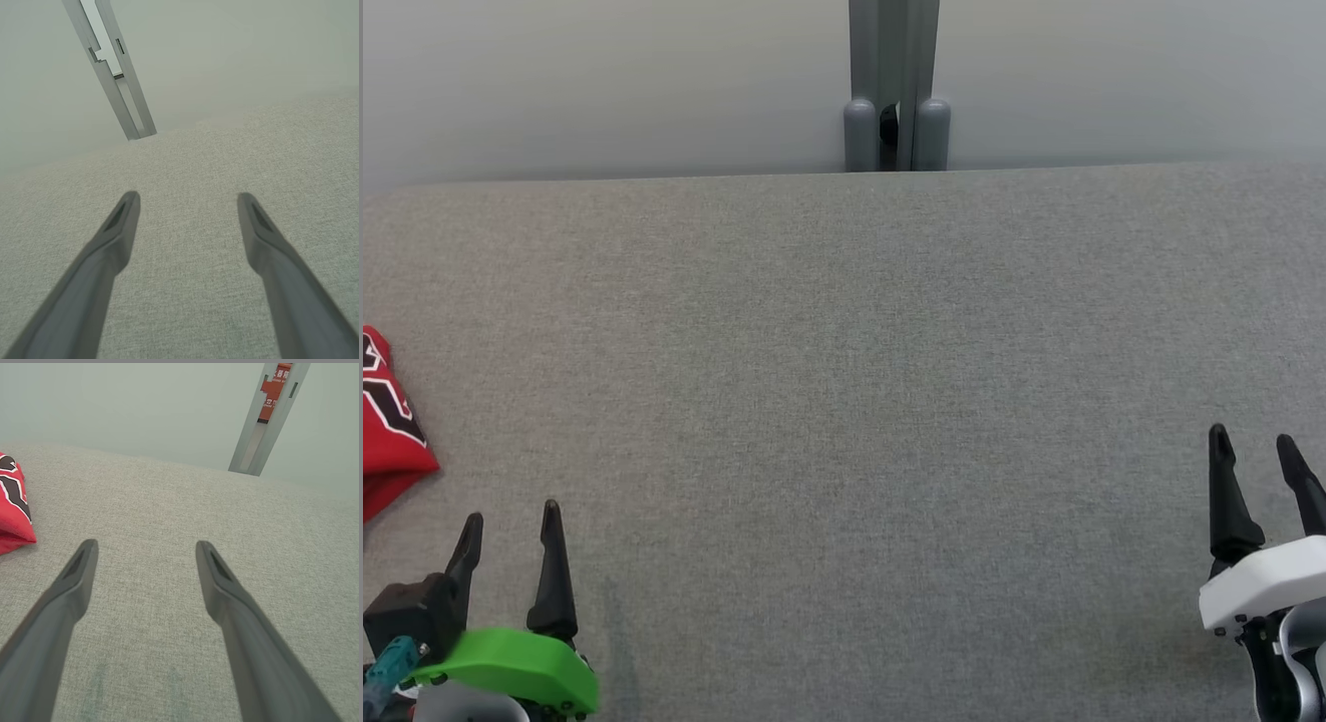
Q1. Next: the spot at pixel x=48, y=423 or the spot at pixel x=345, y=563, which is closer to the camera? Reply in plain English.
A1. Between the spot at pixel x=48, y=423 and the spot at pixel x=345, y=563, the lens is nearest to the spot at pixel x=345, y=563.

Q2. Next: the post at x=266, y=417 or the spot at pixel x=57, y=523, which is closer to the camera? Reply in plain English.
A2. Between the post at x=266, y=417 and the spot at pixel x=57, y=523, the lens is nearest to the spot at pixel x=57, y=523.

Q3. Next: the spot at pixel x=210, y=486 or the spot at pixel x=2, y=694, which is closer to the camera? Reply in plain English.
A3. Between the spot at pixel x=210, y=486 and the spot at pixel x=2, y=694, the lens is nearest to the spot at pixel x=2, y=694.

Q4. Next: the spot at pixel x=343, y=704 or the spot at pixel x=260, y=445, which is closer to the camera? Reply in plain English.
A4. Between the spot at pixel x=343, y=704 and the spot at pixel x=260, y=445, the lens is nearest to the spot at pixel x=343, y=704.

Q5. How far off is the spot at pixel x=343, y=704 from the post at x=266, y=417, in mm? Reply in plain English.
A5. distance from the post at x=266, y=417 to the spot at pixel x=343, y=704 is roughly 668 mm

